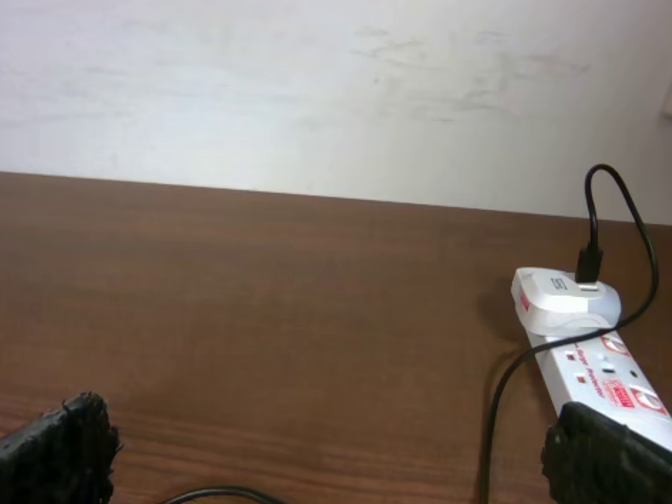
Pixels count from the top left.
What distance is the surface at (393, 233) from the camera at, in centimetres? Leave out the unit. 54.4
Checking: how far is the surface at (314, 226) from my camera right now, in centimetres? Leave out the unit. 55.0
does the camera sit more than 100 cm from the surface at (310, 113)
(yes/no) No.
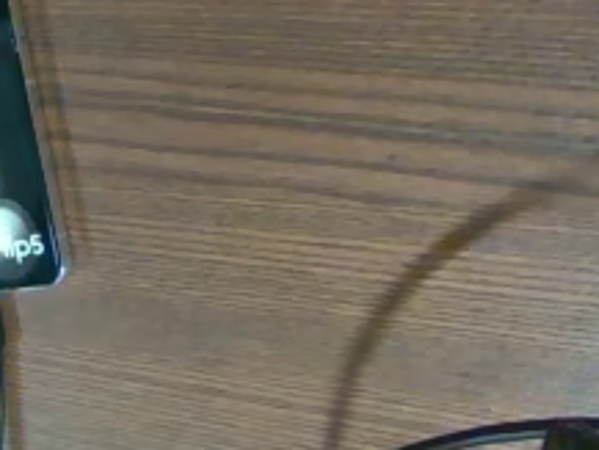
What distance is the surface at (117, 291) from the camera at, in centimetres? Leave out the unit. 29.3
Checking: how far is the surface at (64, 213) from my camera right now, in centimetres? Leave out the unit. 29.1
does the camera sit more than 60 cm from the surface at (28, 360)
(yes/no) No.
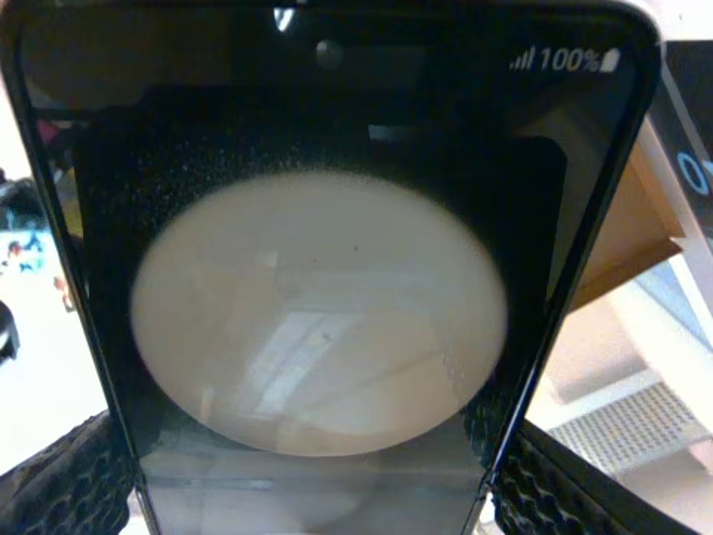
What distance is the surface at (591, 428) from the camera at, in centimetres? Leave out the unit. 237.1
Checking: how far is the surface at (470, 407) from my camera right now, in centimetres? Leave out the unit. 8.7
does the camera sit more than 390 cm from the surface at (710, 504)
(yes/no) No.
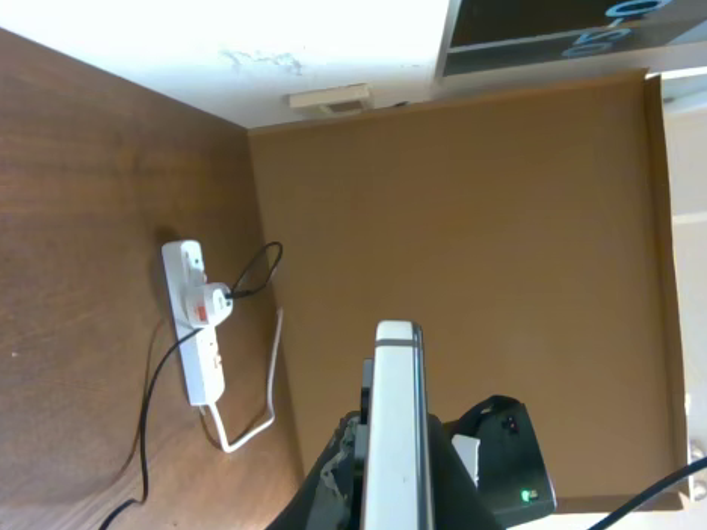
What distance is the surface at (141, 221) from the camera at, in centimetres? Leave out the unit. 57.3
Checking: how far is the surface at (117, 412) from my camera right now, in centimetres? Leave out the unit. 48.8
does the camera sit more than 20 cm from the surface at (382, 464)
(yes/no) No.
